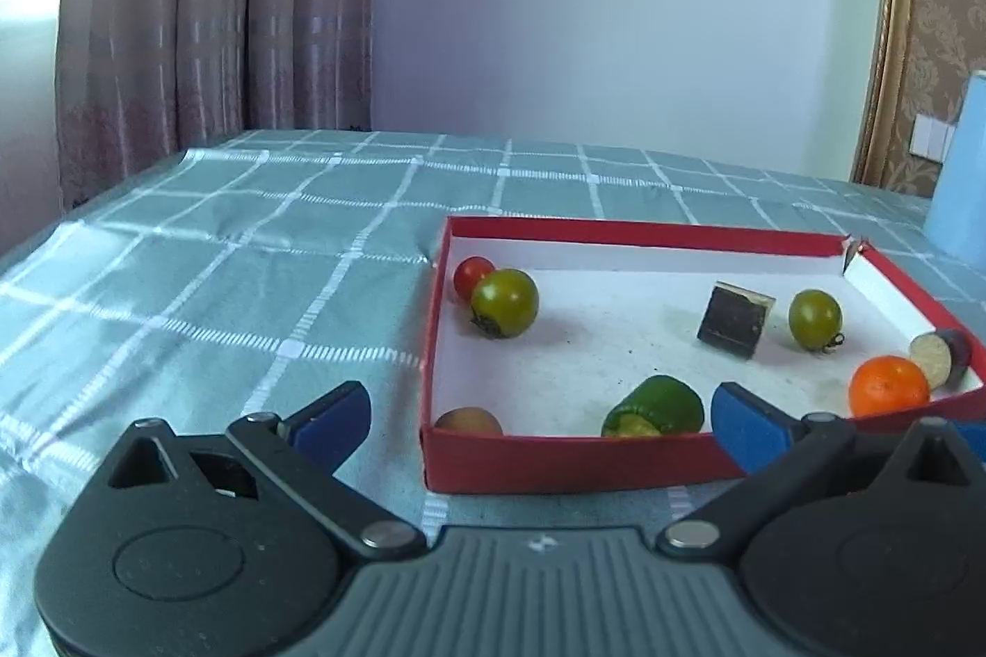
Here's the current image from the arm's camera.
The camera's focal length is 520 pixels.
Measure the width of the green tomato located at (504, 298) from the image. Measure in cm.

Maybe 3.5 centimeters.

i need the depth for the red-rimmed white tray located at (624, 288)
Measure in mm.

The red-rimmed white tray located at (624, 288) sits about 335 millimeters away.

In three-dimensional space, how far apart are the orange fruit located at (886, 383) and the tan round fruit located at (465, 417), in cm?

Around 20.1 centimeters.

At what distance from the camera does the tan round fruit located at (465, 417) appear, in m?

I'd estimate 0.182 meters.

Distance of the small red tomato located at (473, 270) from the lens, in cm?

29.4 centimeters or so.

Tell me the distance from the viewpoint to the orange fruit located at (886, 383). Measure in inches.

Somewhere near 8.3 inches.

